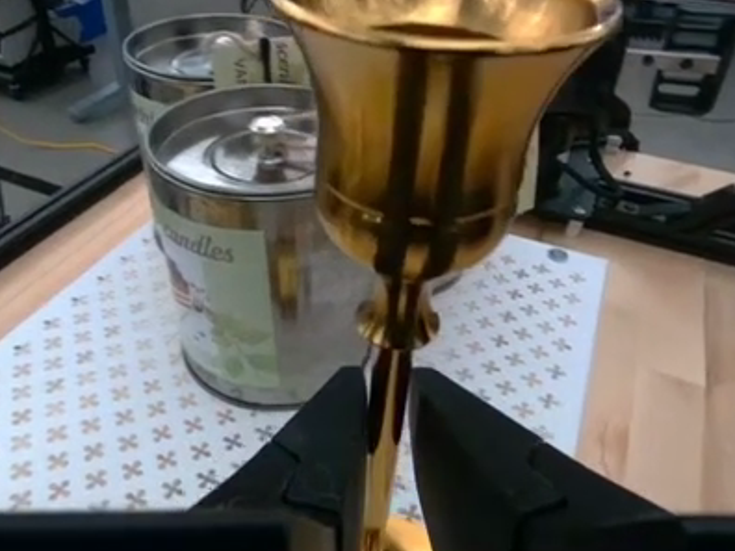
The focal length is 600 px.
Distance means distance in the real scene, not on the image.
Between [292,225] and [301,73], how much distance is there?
81 mm

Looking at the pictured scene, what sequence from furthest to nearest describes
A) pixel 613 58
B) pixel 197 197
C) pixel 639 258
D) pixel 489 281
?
1. pixel 639 258
2. pixel 613 58
3. pixel 489 281
4. pixel 197 197

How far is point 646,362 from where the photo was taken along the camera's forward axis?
43.9 centimetres

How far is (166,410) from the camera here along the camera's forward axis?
210 mm

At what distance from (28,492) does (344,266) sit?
0.123m

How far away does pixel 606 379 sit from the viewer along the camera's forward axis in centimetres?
42.4

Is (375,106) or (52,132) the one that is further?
(52,132)

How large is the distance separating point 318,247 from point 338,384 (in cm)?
8.5

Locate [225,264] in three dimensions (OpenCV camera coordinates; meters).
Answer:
(-0.042, -0.003, 0.173)

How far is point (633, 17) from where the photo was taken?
352 mm

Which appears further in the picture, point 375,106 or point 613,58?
point 613,58

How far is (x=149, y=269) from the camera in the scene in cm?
26.9

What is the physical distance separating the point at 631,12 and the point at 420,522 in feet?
1.023

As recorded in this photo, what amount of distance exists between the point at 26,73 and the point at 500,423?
3.253 m

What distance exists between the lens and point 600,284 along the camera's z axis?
28.2 cm

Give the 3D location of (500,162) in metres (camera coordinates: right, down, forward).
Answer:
(0.016, -0.014, 0.077)

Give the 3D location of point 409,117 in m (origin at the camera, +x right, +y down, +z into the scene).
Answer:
(0.005, -0.018, 0.071)

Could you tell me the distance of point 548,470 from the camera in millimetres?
67

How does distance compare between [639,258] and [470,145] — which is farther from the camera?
[639,258]

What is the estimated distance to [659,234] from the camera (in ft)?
1.803

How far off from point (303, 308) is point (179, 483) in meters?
0.069

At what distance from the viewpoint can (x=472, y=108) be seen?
0.228ft

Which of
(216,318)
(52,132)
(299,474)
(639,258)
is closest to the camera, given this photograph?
(299,474)
